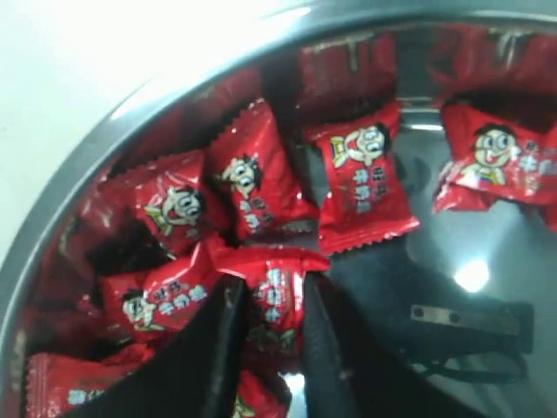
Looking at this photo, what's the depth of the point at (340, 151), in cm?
11.2 centimetres.

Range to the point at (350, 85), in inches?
4.4 inches.

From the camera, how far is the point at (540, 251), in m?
0.118 metres.

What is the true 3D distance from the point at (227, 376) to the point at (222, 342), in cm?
1.0 centimetres.

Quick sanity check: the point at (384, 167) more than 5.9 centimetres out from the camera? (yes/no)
Yes.

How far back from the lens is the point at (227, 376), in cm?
7.0 centimetres.

